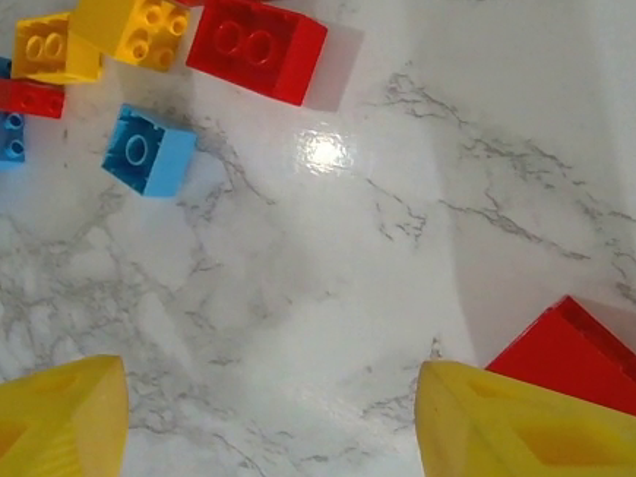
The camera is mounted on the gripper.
**Question:** Quick one: fingertip distance to the red brick @ (x=576, y=359)? Reply in plain English.
**Answer:** About 9.0 centimeters from the red brick @ (x=576, y=359).

